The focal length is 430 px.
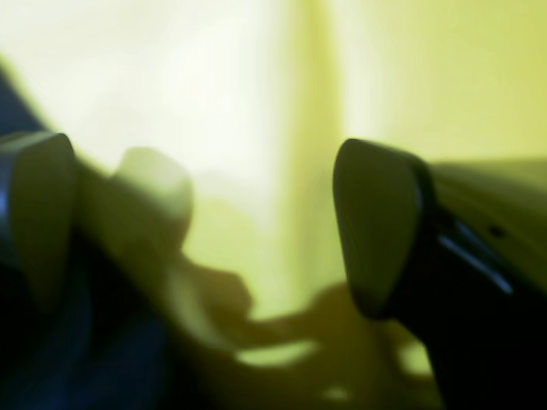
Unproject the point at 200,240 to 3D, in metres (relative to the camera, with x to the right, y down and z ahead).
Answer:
(-0.021, 0.010, 0.119)

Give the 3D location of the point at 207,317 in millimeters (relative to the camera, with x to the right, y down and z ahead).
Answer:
(-17, 28, 108)

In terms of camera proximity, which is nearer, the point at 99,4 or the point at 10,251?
the point at 10,251

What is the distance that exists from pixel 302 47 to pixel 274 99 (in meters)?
0.018

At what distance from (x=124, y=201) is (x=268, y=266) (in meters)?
0.045

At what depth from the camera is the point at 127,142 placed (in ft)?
0.442

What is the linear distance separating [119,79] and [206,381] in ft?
0.321

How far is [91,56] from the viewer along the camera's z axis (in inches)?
5.46

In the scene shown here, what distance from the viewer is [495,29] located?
0.403ft

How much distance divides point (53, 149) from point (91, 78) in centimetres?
6.8

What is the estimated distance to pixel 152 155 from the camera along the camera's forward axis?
0.438 feet

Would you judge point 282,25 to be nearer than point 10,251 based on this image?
No

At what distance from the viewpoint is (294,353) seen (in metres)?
0.105

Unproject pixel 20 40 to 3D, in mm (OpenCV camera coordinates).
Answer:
(-94, -62, 143)

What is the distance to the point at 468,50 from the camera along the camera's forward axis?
0.124 m

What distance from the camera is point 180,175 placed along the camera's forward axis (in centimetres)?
13.2

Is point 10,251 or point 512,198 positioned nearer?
point 10,251

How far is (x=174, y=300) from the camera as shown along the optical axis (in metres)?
0.109

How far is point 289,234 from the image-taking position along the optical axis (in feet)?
0.407

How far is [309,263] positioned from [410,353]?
0.029 metres

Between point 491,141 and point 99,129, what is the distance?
0.116 metres
